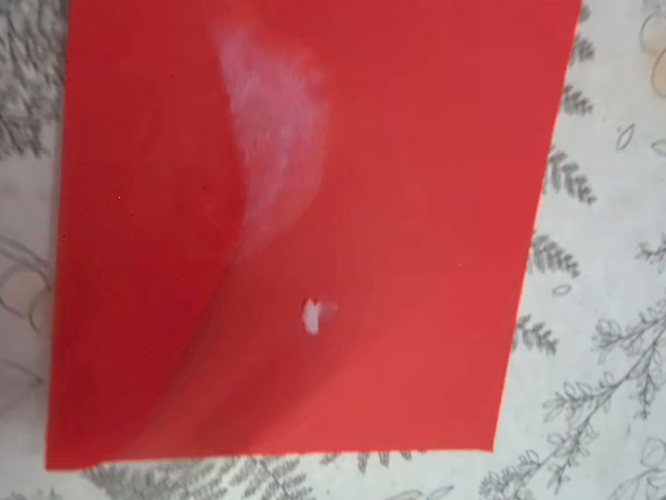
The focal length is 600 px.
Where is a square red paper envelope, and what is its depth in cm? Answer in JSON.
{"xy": [314, 73], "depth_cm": 12.3}
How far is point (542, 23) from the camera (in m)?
0.13
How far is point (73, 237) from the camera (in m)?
0.12
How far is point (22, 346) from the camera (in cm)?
12.0
